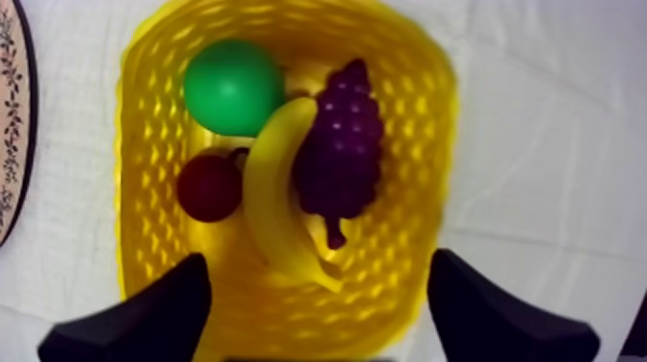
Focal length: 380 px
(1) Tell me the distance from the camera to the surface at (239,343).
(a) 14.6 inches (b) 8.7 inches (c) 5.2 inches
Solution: (b) 8.7 inches
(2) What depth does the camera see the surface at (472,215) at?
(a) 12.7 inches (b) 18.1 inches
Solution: (a) 12.7 inches
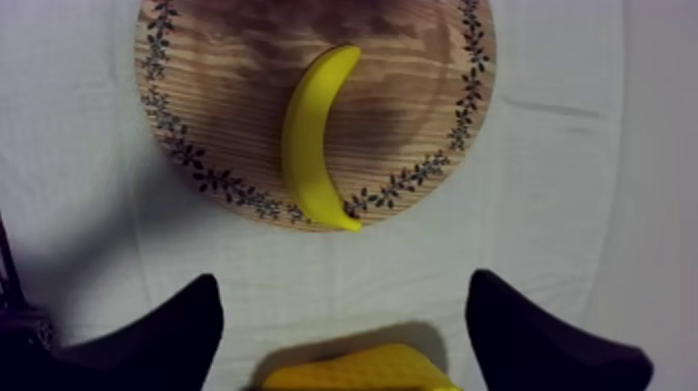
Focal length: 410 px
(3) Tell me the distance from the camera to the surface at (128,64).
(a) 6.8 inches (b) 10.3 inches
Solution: (b) 10.3 inches
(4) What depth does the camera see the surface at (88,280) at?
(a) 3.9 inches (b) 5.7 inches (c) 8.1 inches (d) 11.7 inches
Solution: (d) 11.7 inches
